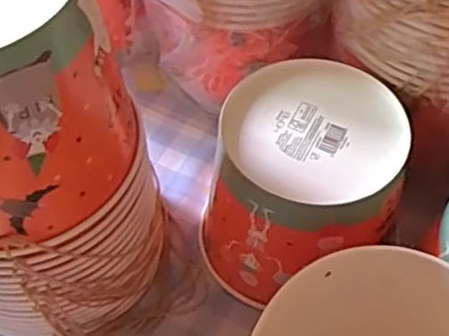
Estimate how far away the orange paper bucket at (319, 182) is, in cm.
47.1
